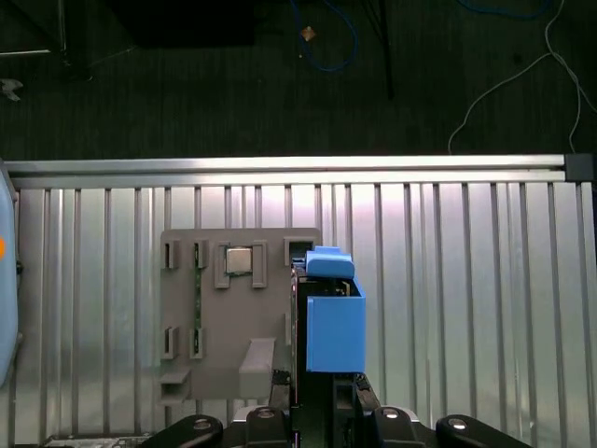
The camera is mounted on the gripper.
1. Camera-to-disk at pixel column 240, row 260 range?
46.4 cm.
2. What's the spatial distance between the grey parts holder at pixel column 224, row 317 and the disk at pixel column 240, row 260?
7.6 cm.
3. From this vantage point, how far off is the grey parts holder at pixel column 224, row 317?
46.8 cm.
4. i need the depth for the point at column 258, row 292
47.1 cm.
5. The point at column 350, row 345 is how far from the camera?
12.1 cm.
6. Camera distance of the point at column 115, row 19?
128.5 cm.
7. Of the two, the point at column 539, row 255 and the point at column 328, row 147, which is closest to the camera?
The point at column 539, row 255.
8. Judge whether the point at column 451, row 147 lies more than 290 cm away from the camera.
No.
